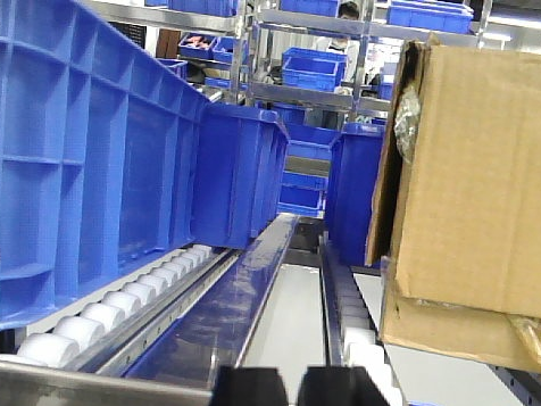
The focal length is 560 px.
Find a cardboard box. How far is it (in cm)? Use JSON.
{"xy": [519, 193], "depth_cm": 32.1}
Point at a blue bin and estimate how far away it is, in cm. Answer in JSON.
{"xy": [55, 159], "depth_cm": 29.0}
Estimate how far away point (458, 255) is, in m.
0.353
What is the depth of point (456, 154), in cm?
35.1
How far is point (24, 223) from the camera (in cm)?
27.8
